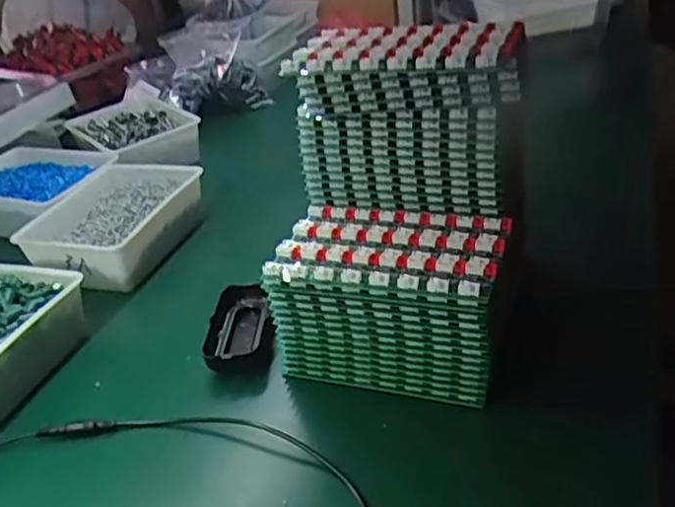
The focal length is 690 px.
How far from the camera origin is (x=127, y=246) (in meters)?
0.713

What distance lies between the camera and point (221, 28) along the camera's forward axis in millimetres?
1120

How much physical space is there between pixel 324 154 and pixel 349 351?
0.555 feet

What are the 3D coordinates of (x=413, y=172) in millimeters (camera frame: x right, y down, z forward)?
(62, -67, 569)

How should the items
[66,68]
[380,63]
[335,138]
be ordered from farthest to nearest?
1. [66,68]
2. [335,138]
3. [380,63]

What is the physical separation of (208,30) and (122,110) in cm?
19.4

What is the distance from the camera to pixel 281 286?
53.4 cm

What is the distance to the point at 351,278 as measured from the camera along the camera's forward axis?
0.508 meters

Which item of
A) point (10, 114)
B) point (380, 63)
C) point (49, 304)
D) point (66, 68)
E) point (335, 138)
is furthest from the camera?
point (66, 68)

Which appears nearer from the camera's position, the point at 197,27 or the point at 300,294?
the point at 300,294

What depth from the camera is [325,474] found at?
50.4 cm

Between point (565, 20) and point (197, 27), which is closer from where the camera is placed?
point (197, 27)

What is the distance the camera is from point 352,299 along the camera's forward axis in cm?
51.8

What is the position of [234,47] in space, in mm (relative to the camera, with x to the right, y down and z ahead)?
(-171, -340, 1145)

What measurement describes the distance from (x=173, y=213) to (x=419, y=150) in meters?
0.349

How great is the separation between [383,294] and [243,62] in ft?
2.526

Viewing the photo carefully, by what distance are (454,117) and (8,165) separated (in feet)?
2.253

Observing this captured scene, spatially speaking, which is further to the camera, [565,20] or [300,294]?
[565,20]

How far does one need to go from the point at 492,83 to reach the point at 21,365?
0.463 metres

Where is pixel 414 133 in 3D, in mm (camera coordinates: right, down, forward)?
(61, -95, 549)

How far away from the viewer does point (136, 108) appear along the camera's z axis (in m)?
1.107

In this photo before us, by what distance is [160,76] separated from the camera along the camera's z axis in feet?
3.902

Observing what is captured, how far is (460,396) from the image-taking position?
0.538 m
